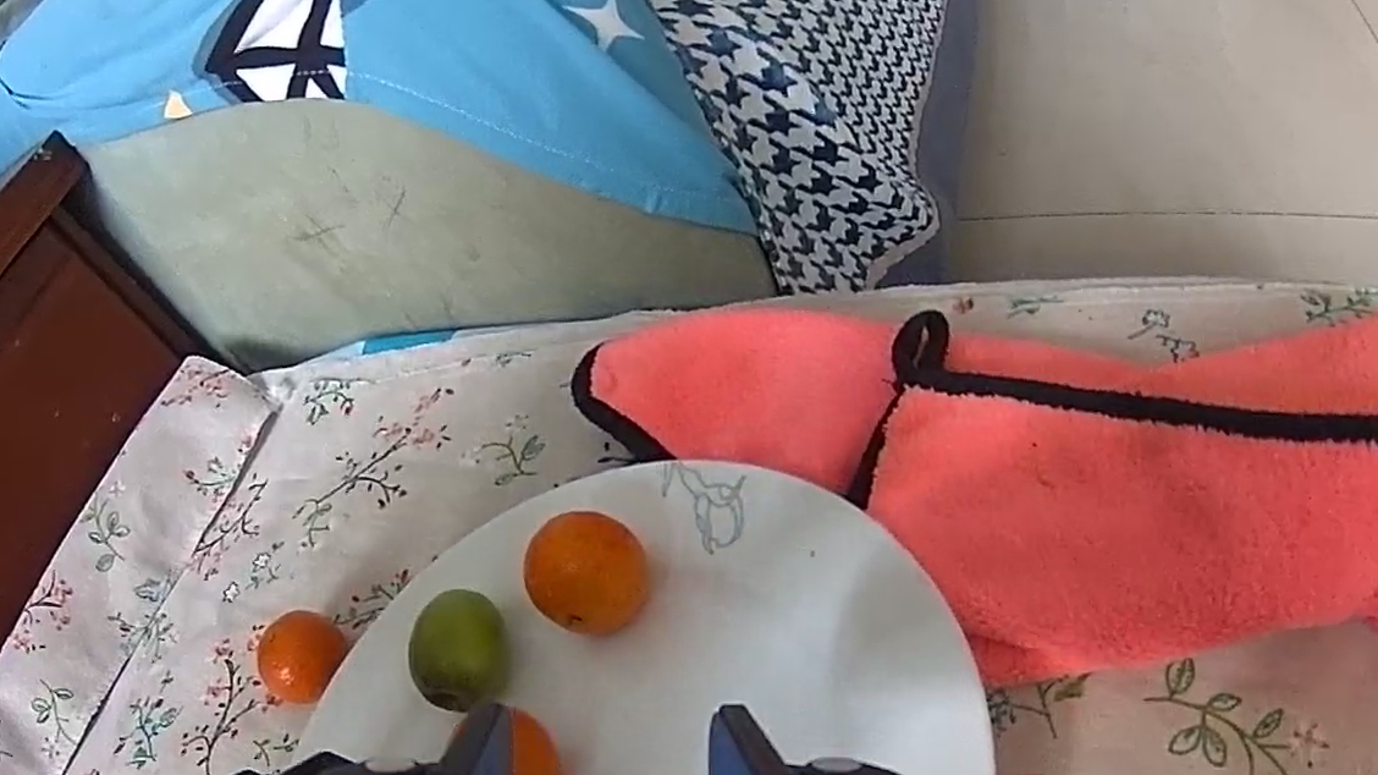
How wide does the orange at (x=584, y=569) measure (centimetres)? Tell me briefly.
Edge to edge, the orange at (x=584, y=569) spans 3.3 centimetres.
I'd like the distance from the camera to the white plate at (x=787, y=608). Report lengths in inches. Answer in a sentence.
Measured from the camera, the white plate at (x=787, y=608) is 8.6 inches away.
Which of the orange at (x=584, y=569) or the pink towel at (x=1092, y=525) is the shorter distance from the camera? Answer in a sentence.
Looking at the orange at (x=584, y=569) and the pink towel at (x=1092, y=525), the camera sits closer to the pink towel.
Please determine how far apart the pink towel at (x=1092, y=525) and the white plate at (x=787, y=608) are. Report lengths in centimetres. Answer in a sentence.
The direct distance between the pink towel at (x=1092, y=525) and the white plate at (x=787, y=608) works out to 7.7 centimetres.
